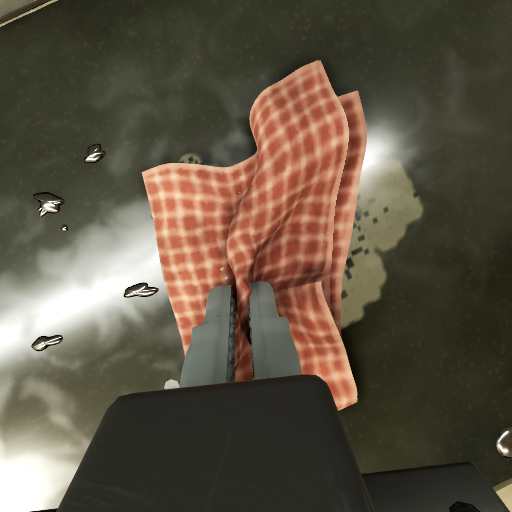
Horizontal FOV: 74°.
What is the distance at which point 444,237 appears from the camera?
177mm

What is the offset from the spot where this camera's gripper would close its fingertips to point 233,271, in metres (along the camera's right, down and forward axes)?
(-0.004, -0.014, -0.006)

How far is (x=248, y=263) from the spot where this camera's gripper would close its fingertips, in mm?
22

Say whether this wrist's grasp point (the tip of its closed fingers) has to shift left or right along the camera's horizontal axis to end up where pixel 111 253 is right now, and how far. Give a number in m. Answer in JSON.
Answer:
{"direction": "left", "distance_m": 0.066}

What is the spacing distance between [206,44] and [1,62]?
0.103 m

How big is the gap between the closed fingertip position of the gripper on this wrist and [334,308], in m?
0.047

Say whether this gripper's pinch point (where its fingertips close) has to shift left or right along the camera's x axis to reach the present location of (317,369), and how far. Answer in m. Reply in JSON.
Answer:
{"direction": "right", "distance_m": 0.038}

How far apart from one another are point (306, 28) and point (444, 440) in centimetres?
22.6

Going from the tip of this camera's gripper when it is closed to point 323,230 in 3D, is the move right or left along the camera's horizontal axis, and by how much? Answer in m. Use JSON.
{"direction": "right", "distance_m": 0.041}

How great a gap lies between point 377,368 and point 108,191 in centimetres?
16.5

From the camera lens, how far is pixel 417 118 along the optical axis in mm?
176

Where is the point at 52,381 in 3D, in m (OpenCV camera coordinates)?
(-0.103, 0.063, 0.171)

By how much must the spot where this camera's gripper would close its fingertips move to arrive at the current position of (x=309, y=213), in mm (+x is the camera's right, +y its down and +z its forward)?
(34, -42, 1)

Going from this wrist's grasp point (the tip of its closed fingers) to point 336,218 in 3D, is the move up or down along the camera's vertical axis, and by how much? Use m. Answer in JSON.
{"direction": "up", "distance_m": 0.040}

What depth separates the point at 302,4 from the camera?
17.4cm

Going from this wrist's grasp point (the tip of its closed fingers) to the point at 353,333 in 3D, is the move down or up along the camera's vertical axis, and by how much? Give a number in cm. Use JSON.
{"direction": "down", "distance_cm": 1.9}

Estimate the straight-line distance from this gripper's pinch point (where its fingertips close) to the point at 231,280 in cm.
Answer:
1.1

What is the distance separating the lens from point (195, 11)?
0.567 feet

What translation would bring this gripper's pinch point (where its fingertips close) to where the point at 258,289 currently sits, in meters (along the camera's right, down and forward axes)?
(0.008, -0.006, -0.013)

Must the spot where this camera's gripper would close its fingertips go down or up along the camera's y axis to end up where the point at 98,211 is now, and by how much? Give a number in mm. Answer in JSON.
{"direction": "up", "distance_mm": 44}
